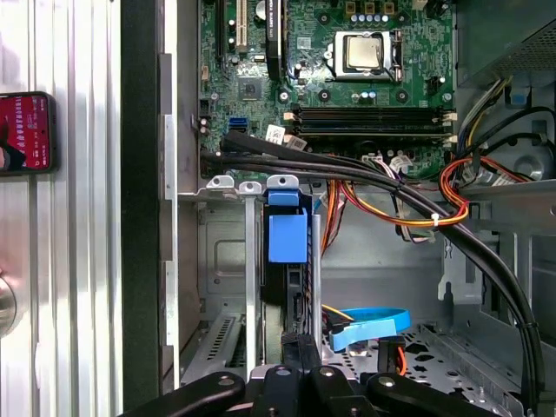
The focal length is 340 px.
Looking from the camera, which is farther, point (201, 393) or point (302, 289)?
point (302, 289)

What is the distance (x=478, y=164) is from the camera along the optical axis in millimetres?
286

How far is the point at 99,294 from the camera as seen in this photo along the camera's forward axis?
0.343 m

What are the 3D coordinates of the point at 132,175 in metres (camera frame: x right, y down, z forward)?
(-0.073, -0.019, 0.172)

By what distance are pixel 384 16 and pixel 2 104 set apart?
0.378m

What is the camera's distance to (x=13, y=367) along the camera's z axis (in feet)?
1.128

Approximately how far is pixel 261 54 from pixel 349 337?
0.897 ft

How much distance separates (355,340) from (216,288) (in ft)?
0.679

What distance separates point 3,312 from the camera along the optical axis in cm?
34.5

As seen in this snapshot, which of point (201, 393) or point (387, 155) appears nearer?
point (201, 393)

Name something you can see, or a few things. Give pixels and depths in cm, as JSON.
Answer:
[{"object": "disk", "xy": [292, 287], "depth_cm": 19.2}]

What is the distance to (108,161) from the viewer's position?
0.342 metres

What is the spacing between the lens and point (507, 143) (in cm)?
33.9

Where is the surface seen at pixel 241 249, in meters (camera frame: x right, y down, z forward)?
(-0.037, 0.037, 0.342)

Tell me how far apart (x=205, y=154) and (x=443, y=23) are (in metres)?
0.262

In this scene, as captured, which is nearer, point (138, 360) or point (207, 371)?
point (138, 360)

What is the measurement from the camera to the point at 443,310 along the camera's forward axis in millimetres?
346

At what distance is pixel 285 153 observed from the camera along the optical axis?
0.845 ft
